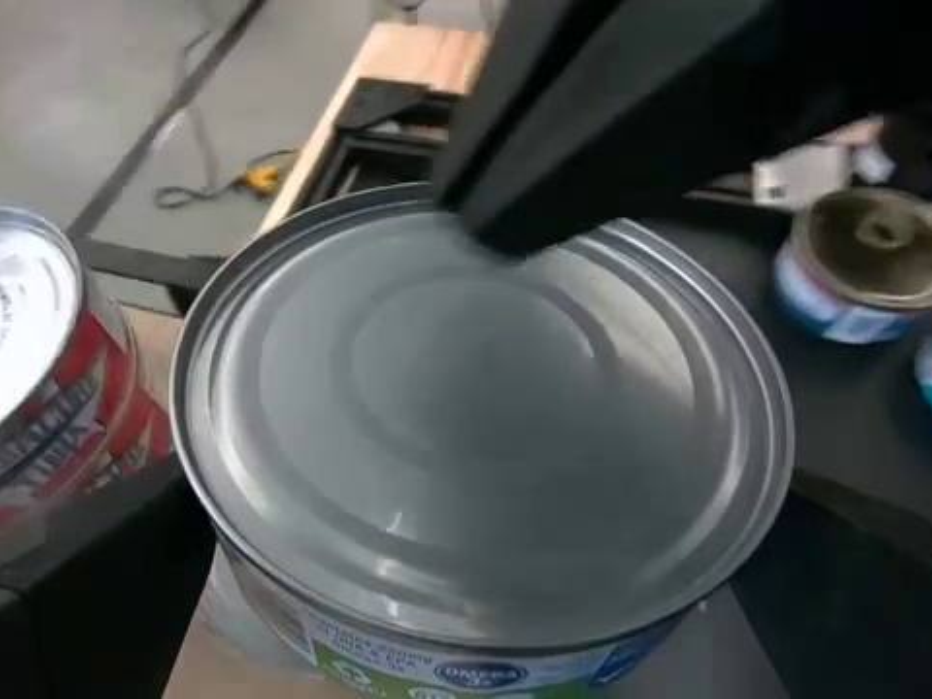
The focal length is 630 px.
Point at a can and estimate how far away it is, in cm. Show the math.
Position in the image: (484, 445)
Endpoints: (175, 440), (793, 440)
Apparent span = 793 - 175 = 618 px
Actual span ≈ 8.0 cm
Distance from the camera = focal length · actual span / apparent span = 630 · 8.0 / 618 = 8.2 cm
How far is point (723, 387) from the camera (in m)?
0.09
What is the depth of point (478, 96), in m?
0.07
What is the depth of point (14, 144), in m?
1.86
